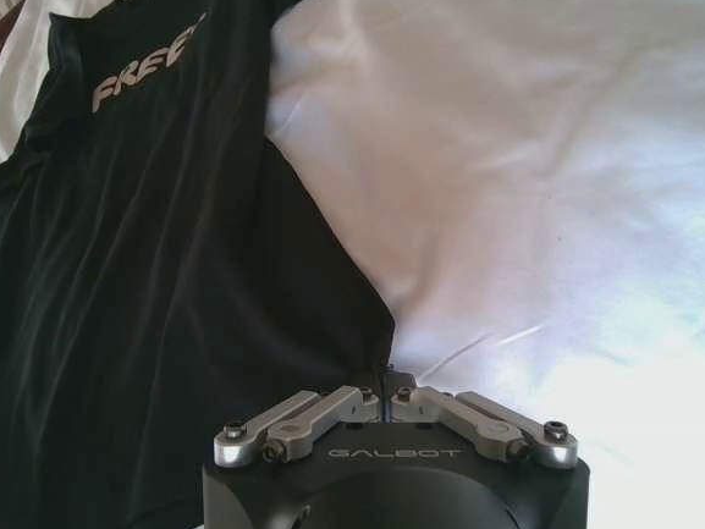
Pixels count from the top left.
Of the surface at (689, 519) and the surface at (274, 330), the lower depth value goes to the surface at (689, 519).
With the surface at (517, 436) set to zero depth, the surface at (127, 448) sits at 6.2in.
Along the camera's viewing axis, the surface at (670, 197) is 7.8in out.
